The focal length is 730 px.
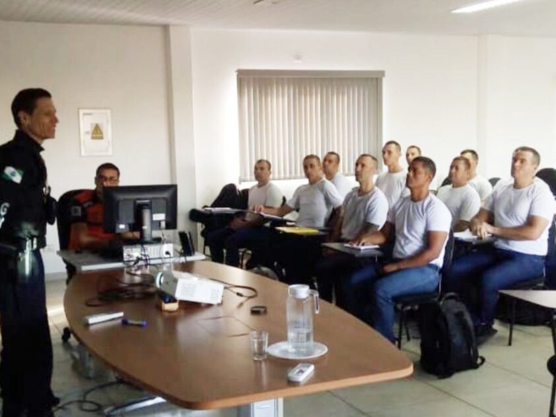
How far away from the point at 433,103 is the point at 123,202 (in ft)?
21.3

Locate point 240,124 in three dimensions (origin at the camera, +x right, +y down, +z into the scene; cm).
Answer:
(-45, -102, 893)

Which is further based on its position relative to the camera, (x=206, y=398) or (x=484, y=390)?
(x=484, y=390)

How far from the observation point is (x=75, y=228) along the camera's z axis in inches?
196

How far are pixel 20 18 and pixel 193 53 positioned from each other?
6.32 feet

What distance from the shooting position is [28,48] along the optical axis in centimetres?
796

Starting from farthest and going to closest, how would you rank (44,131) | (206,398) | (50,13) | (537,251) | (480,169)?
(480,169)
(50,13)
(537,251)
(44,131)
(206,398)

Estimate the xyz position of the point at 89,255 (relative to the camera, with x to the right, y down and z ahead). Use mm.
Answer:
(-1179, 292, 4639)

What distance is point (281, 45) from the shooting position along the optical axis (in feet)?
29.6

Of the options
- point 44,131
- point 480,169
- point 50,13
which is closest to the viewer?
point 44,131

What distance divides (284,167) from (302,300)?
666 centimetres

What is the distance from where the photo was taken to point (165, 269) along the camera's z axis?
3393 mm

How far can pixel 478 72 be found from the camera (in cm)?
1001

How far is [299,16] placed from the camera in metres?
7.95

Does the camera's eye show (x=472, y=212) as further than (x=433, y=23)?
No

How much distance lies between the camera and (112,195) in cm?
423

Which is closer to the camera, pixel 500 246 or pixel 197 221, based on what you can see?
pixel 500 246

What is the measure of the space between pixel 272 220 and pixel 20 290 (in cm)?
403

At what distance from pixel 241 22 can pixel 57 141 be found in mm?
2428

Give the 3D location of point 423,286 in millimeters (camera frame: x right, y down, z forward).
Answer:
(954, 513, 4716)

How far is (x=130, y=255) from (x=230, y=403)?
2.18 meters

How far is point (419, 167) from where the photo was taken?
488 cm

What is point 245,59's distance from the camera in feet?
29.1
